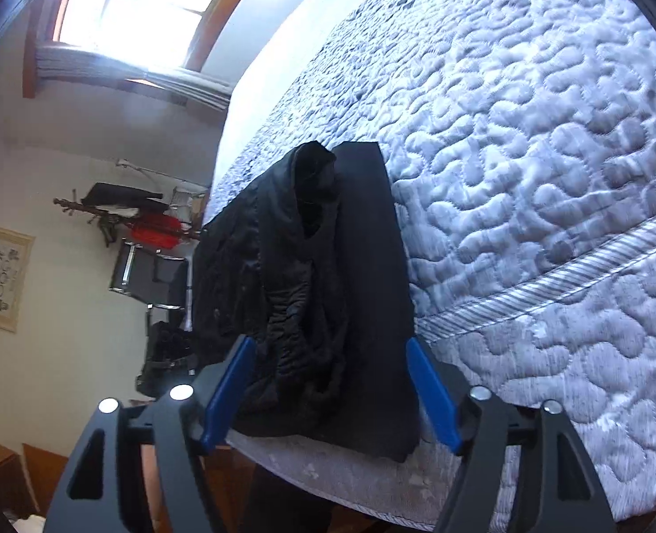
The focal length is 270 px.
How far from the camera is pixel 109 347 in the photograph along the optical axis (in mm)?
1712

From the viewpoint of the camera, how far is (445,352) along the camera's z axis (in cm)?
15.3

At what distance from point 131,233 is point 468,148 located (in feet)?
8.409

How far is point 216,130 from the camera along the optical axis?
219.8cm

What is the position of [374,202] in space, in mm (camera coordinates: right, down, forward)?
(31, -42, 175)

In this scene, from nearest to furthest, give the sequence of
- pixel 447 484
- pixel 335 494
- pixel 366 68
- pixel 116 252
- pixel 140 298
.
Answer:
pixel 447 484 → pixel 335 494 → pixel 366 68 → pixel 140 298 → pixel 116 252

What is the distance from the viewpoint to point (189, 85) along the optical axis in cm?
154.3

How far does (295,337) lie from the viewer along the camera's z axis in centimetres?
14.1

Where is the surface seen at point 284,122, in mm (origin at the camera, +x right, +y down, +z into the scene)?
(-92, -301, 507)

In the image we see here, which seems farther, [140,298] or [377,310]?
[140,298]

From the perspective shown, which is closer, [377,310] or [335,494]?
[377,310]

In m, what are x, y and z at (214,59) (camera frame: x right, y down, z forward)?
(-0.874, -1.596, 1.504)

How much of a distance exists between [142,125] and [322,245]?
9.155 ft

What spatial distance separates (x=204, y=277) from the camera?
27.2 cm

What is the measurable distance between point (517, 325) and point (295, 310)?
125 millimetres

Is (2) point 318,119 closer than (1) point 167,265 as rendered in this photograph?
Yes

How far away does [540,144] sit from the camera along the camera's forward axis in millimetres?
107

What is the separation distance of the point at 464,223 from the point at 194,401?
0.165 m

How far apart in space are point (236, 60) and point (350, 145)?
84.47 inches

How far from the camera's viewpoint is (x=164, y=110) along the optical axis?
1.832 meters

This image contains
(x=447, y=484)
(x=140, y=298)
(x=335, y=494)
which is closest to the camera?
(x=447, y=484)

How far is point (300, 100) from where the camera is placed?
0.467m

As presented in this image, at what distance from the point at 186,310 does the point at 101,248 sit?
3.812 feet
